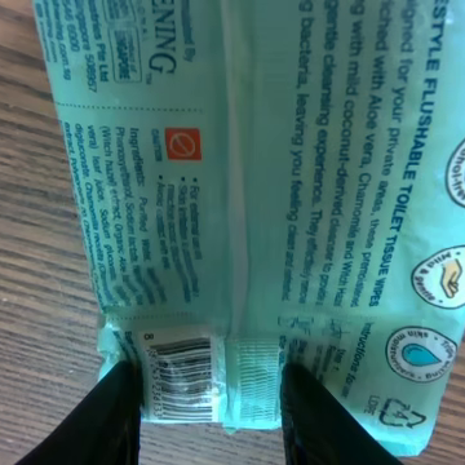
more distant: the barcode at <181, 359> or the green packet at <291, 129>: The barcode.
